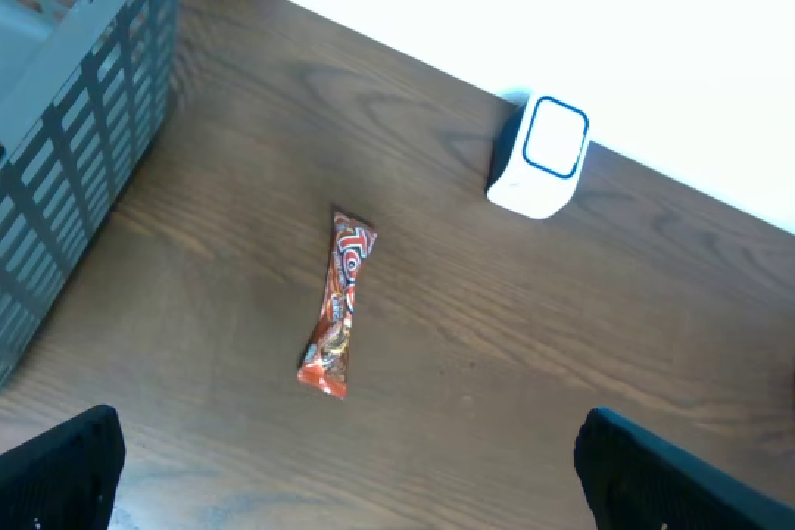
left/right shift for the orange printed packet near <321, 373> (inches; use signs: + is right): -0.9
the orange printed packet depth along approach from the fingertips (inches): 11.5
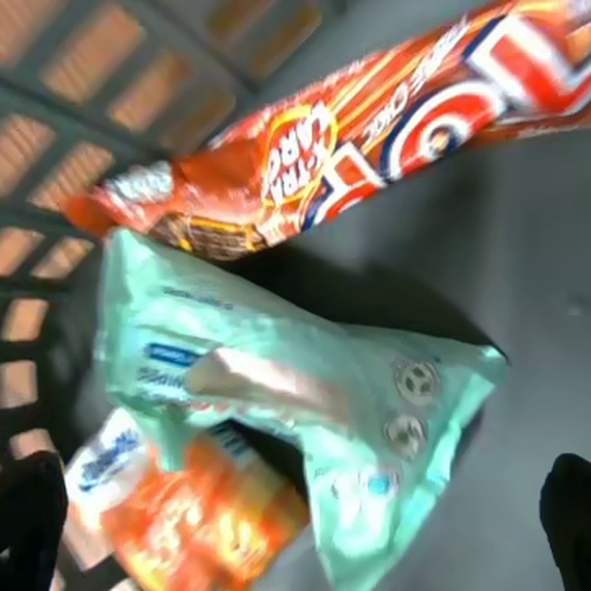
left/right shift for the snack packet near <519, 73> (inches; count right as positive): 2.1
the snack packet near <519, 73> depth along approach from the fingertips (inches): 2.6
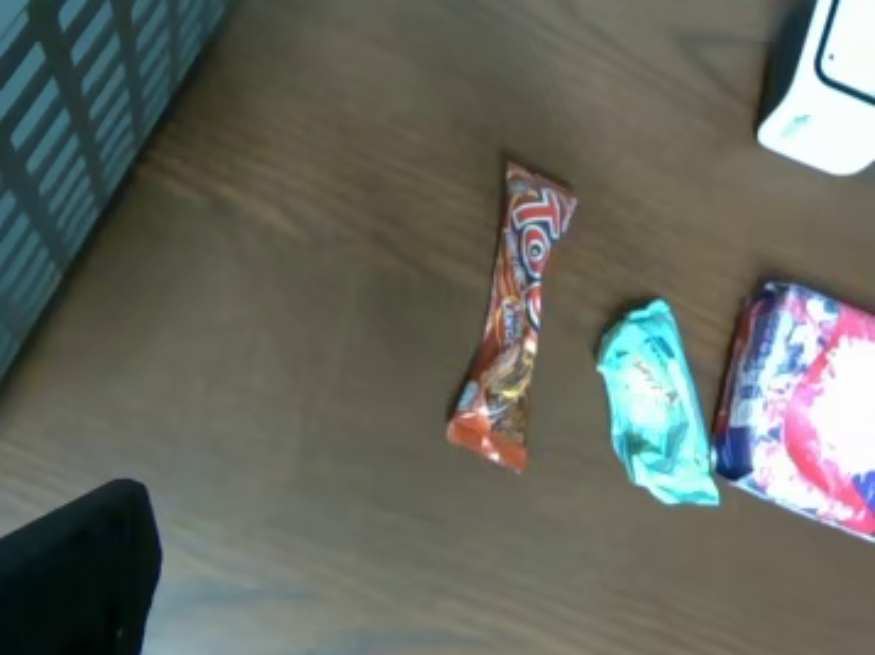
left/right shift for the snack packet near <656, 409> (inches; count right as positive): 3.0
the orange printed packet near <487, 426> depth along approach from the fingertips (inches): 11.2
